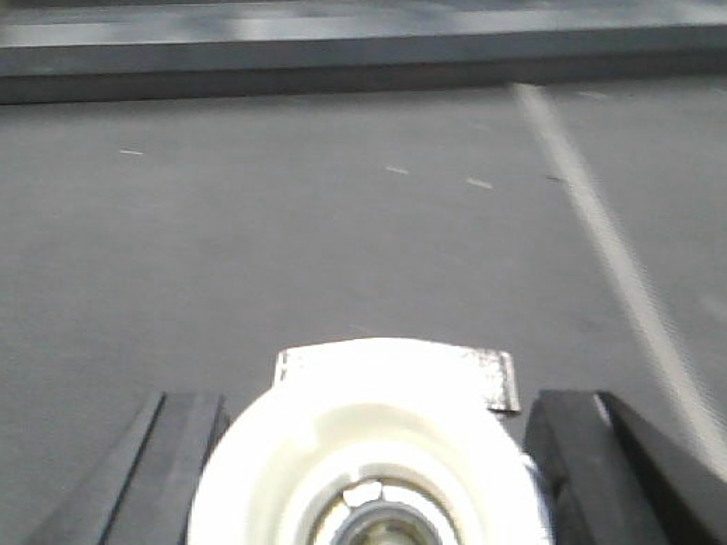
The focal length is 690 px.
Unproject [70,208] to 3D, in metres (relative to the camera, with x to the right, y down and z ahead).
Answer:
(-0.303, -0.067, 0.728)

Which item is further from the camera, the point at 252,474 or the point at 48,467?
the point at 48,467

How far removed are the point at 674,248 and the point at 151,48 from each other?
2.050 ft

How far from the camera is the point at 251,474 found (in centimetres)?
9.4

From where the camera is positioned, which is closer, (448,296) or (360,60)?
(448,296)

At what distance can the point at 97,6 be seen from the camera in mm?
1011

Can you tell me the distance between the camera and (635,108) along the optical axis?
2.877ft

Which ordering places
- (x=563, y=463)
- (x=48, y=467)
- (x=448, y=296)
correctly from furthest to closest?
1. (x=448, y=296)
2. (x=48, y=467)
3. (x=563, y=463)

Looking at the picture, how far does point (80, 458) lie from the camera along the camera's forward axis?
1.713 feet

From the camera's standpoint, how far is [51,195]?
743 mm

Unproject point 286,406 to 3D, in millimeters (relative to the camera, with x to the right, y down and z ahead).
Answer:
(-11, 20, 103)

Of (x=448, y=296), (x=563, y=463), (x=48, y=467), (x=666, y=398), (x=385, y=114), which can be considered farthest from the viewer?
(x=385, y=114)

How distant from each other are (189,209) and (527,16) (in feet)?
1.98

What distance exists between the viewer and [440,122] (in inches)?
33.33

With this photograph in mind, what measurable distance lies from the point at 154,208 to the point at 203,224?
60 millimetres

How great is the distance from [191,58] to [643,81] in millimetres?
593

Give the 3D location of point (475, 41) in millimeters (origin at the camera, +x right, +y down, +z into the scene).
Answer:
(147, -303, 900)

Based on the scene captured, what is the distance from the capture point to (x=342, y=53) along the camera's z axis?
0.88 meters

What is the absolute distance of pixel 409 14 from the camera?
3.331 ft

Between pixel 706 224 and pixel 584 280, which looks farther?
pixel 706 224

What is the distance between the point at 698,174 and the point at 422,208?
0.32 meters

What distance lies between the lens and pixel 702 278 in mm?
661

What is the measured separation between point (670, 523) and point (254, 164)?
736 millimetres
